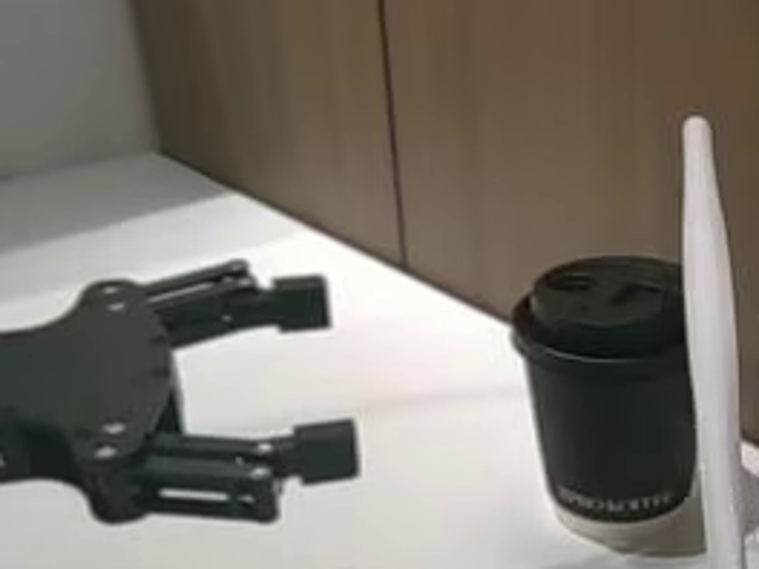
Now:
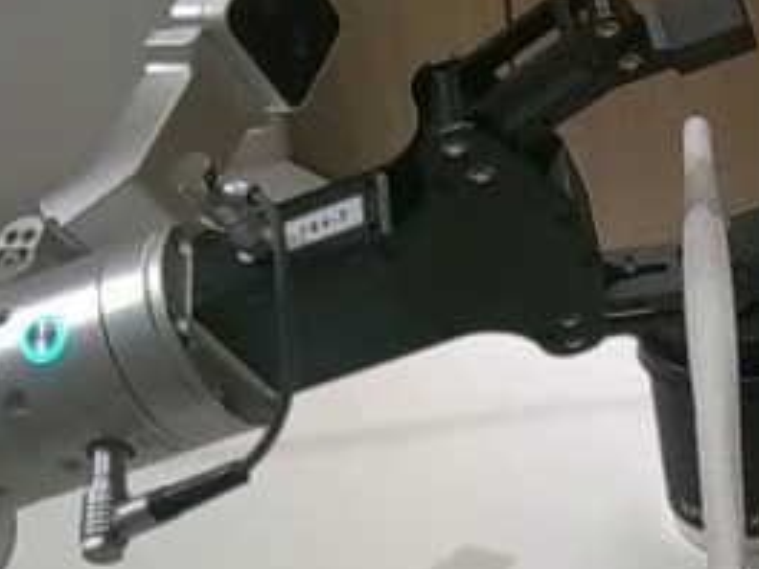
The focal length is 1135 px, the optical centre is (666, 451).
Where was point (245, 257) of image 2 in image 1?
moved
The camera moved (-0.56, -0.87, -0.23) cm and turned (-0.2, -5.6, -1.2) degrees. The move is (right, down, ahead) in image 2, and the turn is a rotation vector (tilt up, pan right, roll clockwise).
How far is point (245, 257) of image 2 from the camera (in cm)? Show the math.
Match in image 1: it moved, so can't triangulate
Depth by eye ~ 28.3 cm
